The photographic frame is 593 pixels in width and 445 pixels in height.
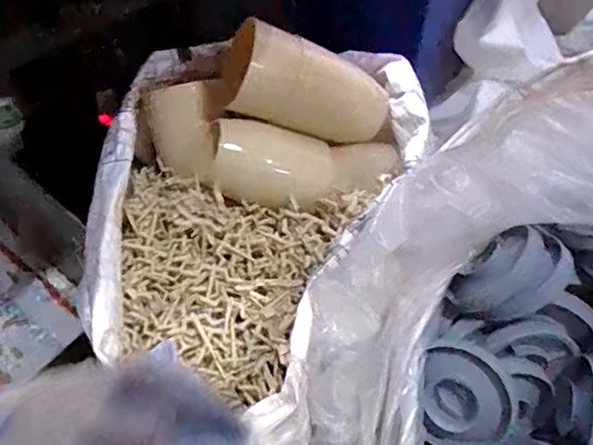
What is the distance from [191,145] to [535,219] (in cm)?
55.2

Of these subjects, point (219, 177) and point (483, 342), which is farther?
point (219, 177)

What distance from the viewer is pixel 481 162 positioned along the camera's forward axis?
0.666 m

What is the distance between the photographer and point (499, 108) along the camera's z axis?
830mm

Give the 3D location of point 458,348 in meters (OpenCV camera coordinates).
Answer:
(0.200, 0.156, 0.682)

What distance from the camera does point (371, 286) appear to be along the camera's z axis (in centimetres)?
69.1

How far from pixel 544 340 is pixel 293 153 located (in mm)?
464

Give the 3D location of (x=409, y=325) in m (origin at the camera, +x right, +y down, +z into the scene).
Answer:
(0.142, 0.130, 0.694)

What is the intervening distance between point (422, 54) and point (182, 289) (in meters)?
0.823

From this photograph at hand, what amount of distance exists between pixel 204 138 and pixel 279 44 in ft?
0.664

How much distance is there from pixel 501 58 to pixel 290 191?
67.3cm

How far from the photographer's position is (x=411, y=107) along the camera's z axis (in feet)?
3.030

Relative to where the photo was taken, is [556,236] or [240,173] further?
[240,173]

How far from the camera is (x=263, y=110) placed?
0.867 m

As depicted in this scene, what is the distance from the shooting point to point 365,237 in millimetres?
687

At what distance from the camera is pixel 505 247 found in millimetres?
698

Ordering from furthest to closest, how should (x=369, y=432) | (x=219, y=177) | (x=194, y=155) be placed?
(x=194, y=155) > (x=219, y=177) > (x=369, y=432)

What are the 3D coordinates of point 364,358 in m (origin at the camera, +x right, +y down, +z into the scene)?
(0.085, 0.169, 0.685)

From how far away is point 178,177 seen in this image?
3.014ft

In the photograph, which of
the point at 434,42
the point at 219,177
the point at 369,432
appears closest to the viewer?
the point at 369,432

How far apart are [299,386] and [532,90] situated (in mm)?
552

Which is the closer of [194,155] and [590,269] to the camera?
[590,269]

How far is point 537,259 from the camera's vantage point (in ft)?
2.226
